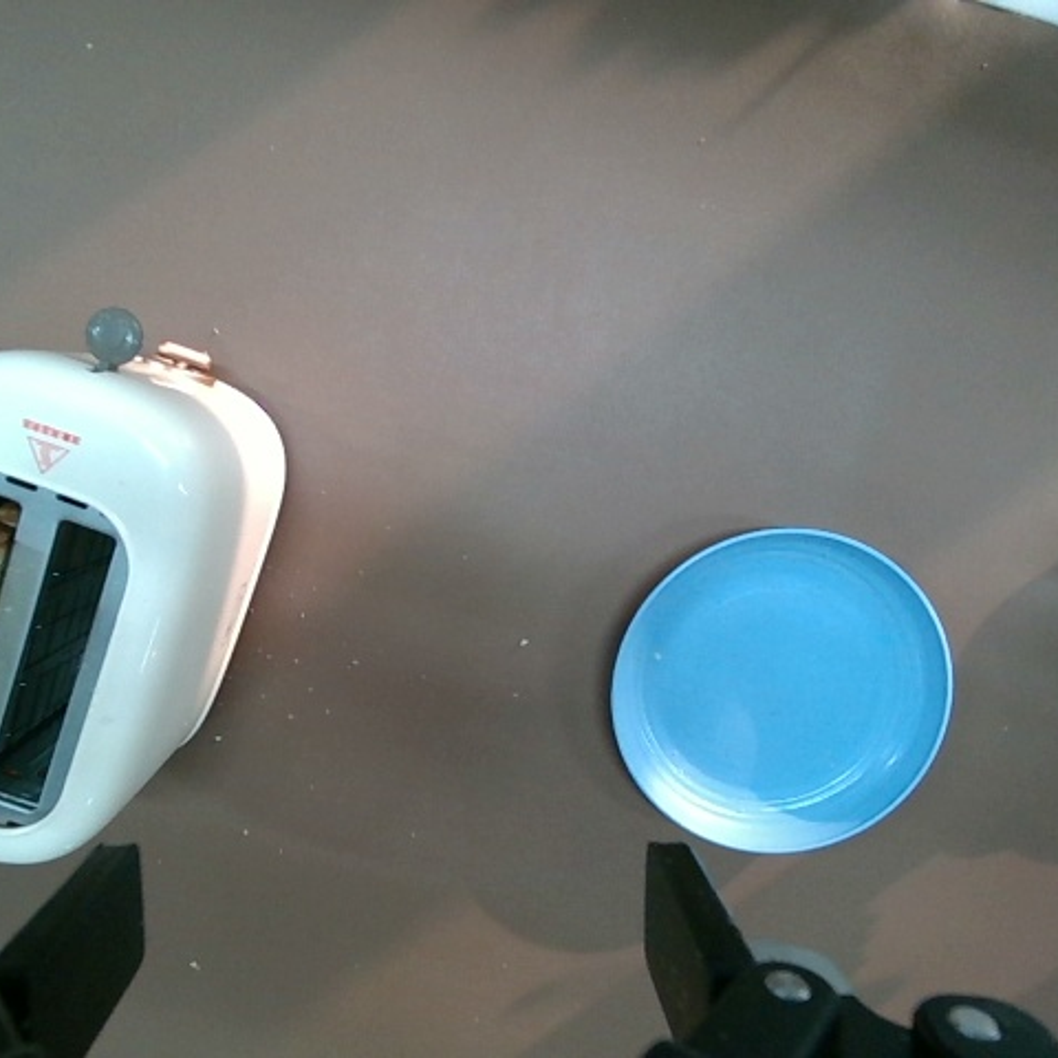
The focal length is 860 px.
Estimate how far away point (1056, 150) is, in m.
0.476
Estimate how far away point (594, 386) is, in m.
0.500
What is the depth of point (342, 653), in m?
0.526
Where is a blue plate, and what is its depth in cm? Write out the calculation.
Position in the image: (783, 671)
Edge pixels: (613, 691), (951, 691)
Span in pixels = 951 − 613 = 338 px
True span ≈ 19.9 cm
Depth = focal length × true span ÷ span in pixels = 860 × 19.9 ÷ 338 = 50.6 cm
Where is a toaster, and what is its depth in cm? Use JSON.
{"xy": [142, 468], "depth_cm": 34.5}
